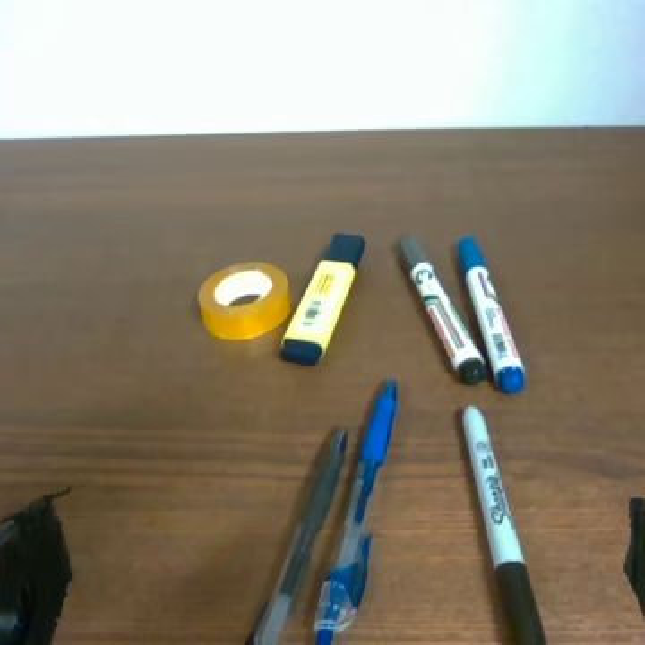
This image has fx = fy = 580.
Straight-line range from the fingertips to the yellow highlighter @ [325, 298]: 268 mm.
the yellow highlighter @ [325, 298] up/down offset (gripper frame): 65 mm down.
